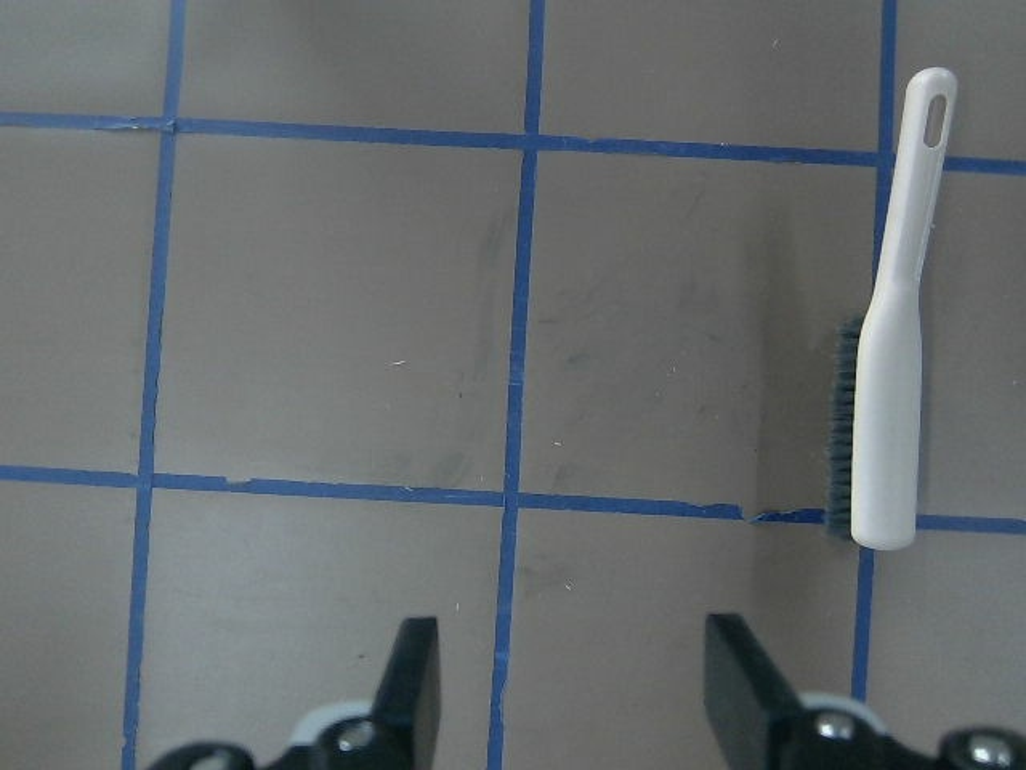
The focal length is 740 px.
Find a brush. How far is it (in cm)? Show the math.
Pixel: (877, 385)
Edges: (866, 546), (910, 83)
Span in the image = sqrt((910 - 866)^2 + (546 - 83)^2) = 465 px
Real span ≈ 26.6 cm
Depth = focal length * real span / span in the image = 740 * 26.6 / 465 = 42.3 cm
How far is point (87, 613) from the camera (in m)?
0.499
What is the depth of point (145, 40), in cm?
49.9
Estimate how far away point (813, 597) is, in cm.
49.3
